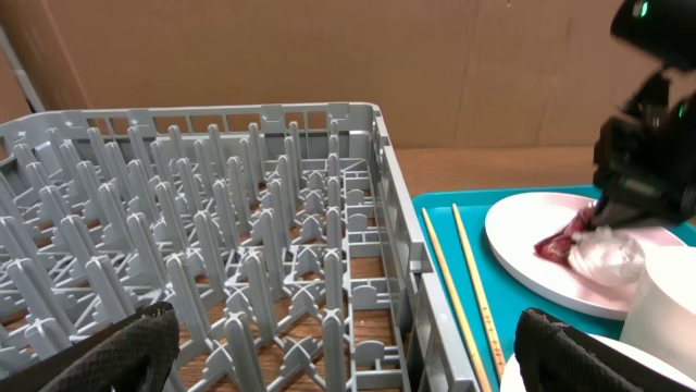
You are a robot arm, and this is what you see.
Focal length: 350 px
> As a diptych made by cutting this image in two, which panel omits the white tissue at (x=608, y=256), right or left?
Left.
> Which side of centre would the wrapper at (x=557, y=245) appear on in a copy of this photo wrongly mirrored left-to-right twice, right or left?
Right.
